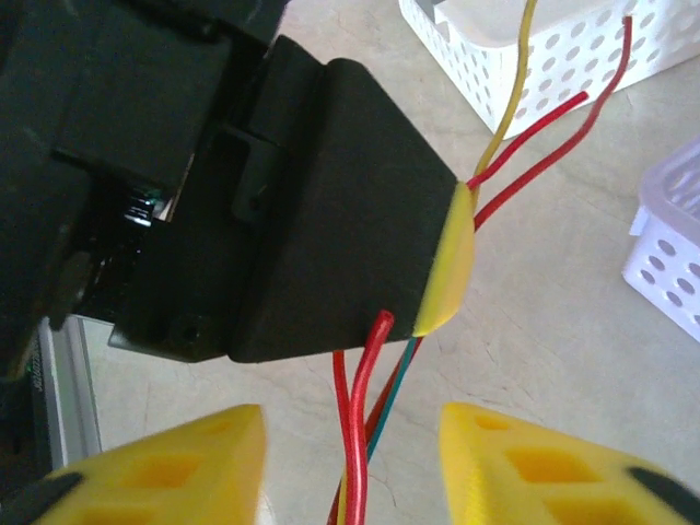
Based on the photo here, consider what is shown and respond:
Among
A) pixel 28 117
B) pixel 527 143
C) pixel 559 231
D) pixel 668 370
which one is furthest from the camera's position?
pixel 527 143

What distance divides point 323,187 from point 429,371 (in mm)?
190

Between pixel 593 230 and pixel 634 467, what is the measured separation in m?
0.22

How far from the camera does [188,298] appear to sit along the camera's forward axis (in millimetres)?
75

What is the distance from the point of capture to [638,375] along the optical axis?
0.21 metres

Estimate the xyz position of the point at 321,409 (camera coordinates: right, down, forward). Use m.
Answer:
(-0.014, 0.084, 0.249)

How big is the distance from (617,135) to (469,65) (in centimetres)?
10.7

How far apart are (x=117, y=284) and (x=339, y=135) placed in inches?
1.96

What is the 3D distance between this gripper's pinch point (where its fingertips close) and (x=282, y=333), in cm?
3.2

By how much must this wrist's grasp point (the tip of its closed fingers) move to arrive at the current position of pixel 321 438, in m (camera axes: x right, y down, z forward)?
(-0.015, 0.063, 0.148)

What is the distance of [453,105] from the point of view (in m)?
0.33

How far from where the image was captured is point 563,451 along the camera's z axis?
6.9cm

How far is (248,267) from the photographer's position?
0.256ft

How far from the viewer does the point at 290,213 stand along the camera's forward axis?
0.07 metres

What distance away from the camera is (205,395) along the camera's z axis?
27.5 centimetres

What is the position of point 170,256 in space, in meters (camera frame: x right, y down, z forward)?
(-0.029, -0.001, 0.072)

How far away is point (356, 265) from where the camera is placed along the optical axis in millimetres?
80

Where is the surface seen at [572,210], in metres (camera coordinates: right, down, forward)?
(0.141, -0.033, 0.264)

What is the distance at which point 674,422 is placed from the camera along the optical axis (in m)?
0.20

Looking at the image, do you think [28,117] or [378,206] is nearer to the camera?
[28,117]

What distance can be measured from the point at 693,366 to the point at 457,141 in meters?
0.20

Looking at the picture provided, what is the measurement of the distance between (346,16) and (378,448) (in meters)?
0.40

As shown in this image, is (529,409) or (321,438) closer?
(529,409)

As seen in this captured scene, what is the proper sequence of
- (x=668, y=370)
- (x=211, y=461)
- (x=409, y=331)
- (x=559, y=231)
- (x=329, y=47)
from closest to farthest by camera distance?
(x=211, y=461) < (x=409, y=331) < (x=668, y=370) < (x=559, y=231) < (x=329, y=47)

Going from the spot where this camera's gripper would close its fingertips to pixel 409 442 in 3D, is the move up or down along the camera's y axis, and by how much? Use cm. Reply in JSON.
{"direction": "down", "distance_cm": 6.0}

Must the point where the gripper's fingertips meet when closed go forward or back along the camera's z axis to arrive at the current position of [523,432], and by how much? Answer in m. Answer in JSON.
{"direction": "back", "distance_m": 0.018}
